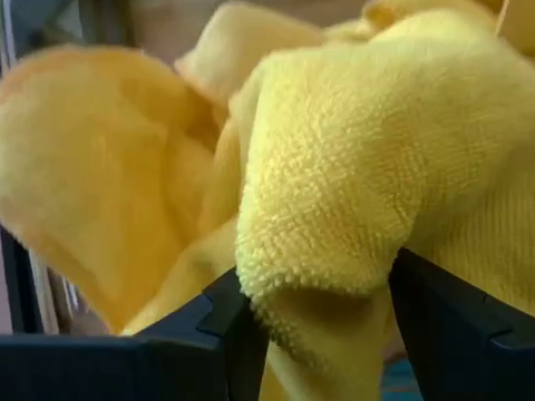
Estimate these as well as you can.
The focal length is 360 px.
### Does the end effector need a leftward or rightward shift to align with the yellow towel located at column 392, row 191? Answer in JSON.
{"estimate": "right"}

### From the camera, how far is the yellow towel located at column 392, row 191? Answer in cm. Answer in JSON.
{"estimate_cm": 8.5}

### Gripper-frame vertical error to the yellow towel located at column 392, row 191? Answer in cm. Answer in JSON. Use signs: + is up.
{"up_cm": 2.9}

